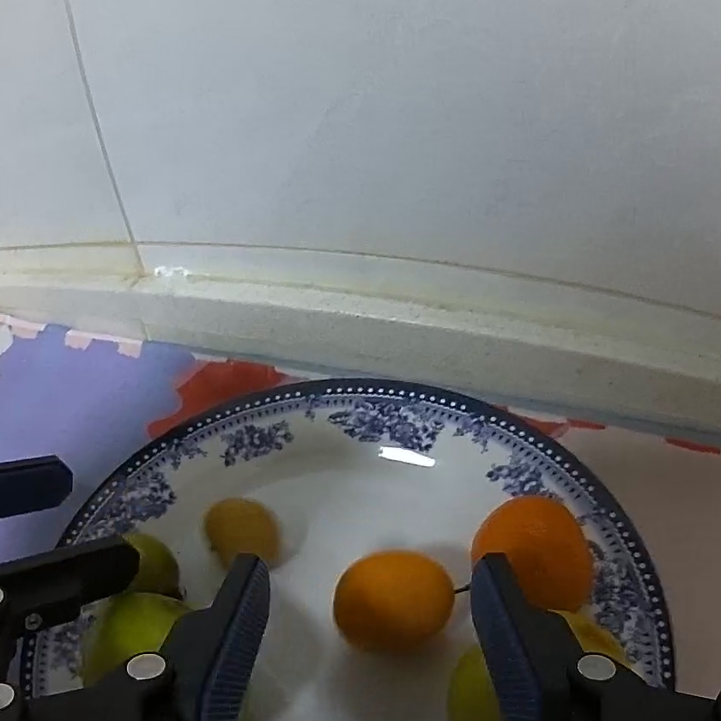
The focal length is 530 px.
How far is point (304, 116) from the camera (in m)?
0.17
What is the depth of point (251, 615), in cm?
10.4
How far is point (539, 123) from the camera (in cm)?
14.4
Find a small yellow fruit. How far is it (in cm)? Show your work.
Location: (235, 524)
Endpoints: (205, 534), (279, 530)
Span in the image = √((279 - 205)² + (534 - 530)²) = 74 px
True span ≈ 2.7 cm
Depth = focal length × true span / span in the image = 530 × 2.7 / 74 = 19.3 cm
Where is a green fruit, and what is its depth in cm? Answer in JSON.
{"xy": [136, 625], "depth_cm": 12.2}
